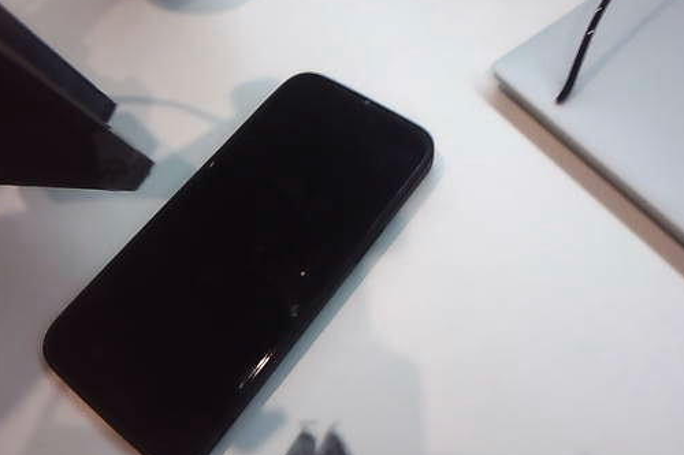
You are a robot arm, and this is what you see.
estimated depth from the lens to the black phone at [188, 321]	23.5 cm
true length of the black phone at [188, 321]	16.3 cm
